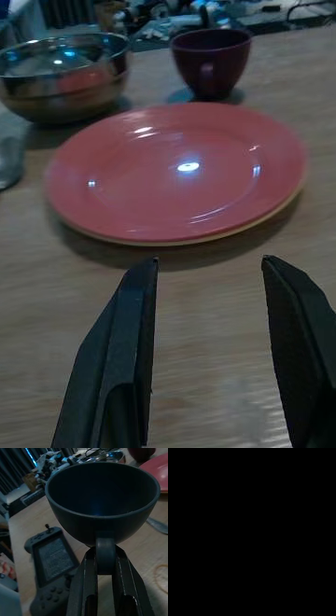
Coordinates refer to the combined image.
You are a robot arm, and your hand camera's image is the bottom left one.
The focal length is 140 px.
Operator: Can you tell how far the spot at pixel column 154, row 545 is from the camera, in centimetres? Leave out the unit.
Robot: 23.0
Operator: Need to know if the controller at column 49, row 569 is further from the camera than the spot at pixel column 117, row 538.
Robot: Yes
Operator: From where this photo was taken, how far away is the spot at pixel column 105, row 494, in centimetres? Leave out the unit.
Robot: 16.1
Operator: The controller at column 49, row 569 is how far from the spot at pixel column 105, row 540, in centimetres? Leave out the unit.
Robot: 17.2
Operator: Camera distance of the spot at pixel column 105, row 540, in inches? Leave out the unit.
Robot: 3.4
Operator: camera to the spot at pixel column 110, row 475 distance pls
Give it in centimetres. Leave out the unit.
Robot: 14.6
